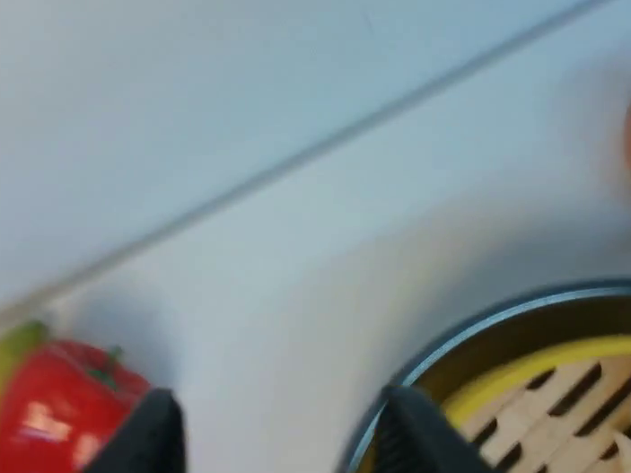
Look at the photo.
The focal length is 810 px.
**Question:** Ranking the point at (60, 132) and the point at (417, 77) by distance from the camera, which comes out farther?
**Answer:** The point at (417, 77)

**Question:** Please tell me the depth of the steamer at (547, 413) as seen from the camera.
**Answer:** 36.2 cm

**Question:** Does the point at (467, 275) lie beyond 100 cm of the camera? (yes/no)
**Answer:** No

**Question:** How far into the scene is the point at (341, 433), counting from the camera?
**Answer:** 40.7 cm

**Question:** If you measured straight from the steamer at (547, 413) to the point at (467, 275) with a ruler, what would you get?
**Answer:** 9.1 cm

